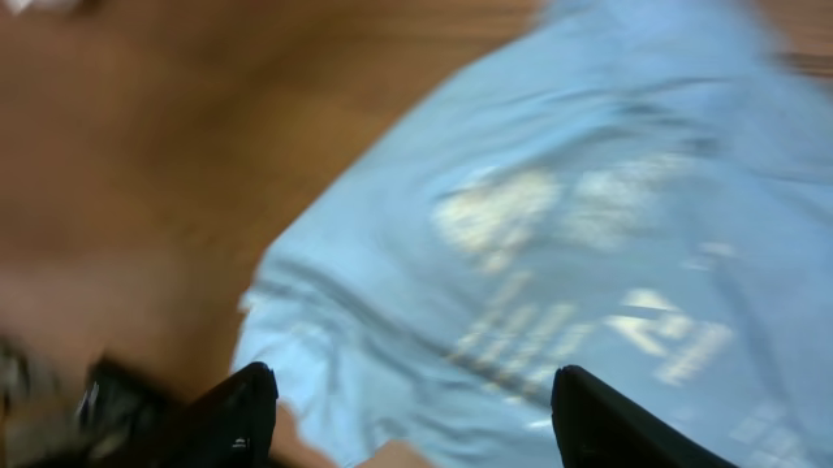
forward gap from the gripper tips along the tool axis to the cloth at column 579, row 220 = 22 centimeters
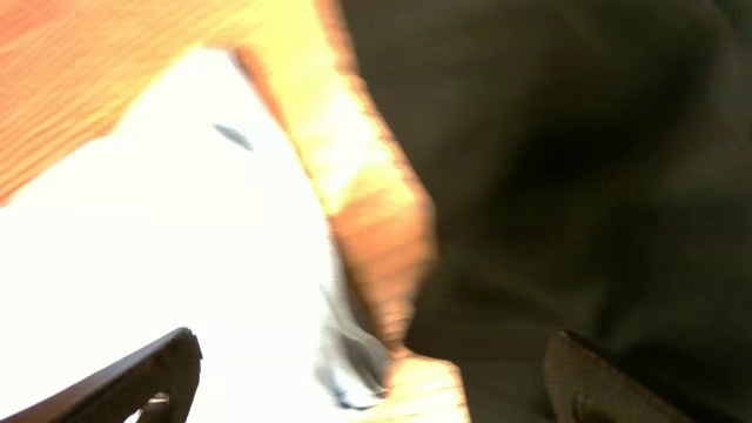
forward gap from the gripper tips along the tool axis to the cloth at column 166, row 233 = 8 centimeters
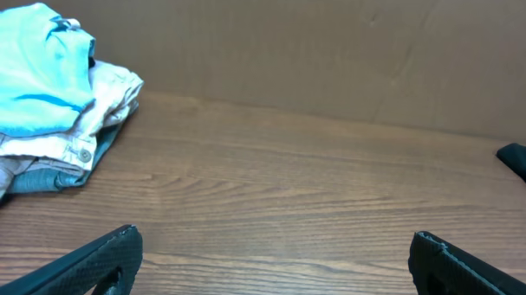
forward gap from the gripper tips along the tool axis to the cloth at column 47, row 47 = 27 centimeters
